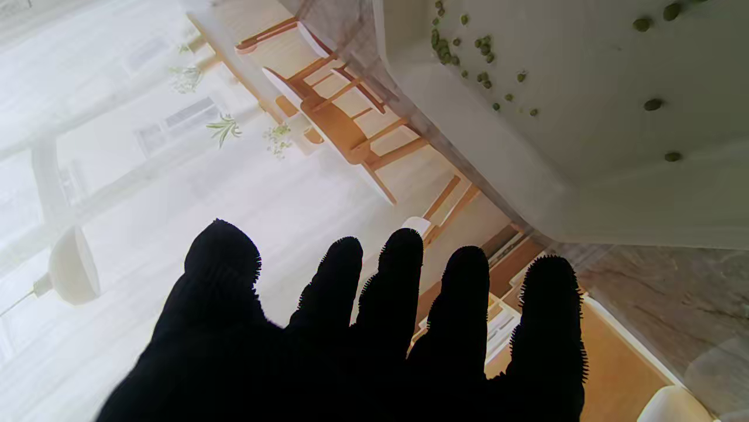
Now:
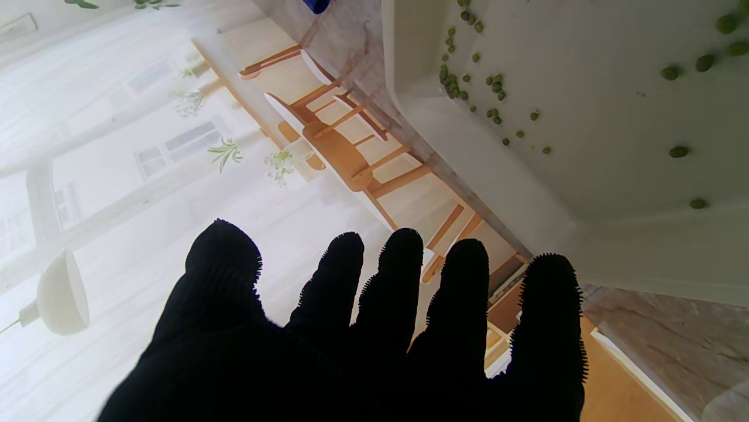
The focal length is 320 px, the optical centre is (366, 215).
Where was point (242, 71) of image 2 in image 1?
[238, 45]
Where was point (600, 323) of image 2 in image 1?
[591, 287]
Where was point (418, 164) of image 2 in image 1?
[415, 136]
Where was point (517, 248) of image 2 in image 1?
[512, 217]
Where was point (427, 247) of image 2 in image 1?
[424, 218]
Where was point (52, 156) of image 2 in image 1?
[55, 134]
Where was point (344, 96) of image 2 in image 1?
[341, 69]
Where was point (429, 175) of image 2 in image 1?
[427, 147]
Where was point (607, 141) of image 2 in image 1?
[588, 99]
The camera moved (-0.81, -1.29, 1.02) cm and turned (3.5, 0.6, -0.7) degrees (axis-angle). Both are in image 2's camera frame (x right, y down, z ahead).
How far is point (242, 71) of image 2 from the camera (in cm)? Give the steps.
Same point in image 1: (238, 45)
Lens distortion: small
Corrected for the turn = (238, 45) rotated by (-3.5, -0.6, 0.7) degrees = (240, 67)
Parallax in y = 67 − 71 = -4 px, too small to triangulate
Depth by eye ≈ 69.0 cm
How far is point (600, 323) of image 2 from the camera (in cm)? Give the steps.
Same point in image 1: (591, 287)
Lens distortion: small
Corrected for the turn = (591, 287) rotated by (-3.5, -0.6, 0.7) degrees = (589, 310)
Parallax in y = 310 − 323 = -13 px
Pixels from centre = 310 − 215 = 95 px
Depth = (focal length × move down − pixels from centre × move ahead) ÷ parallax = (320 × (-1.29) − 95 × 1.02) ÷ (-13) = (-412.8 − 96.9) ÷ (-13) = -509.7 ÷ (-13) = 39.2 cm
